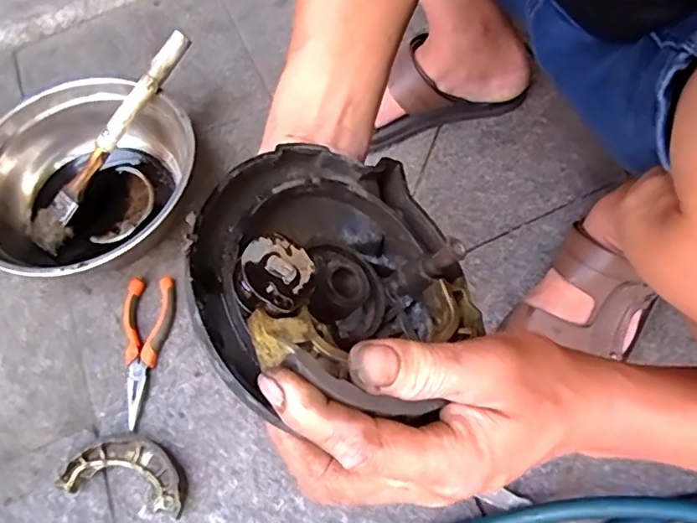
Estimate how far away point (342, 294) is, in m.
0.241
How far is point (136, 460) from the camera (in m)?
0.489
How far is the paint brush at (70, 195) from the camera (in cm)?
61.6
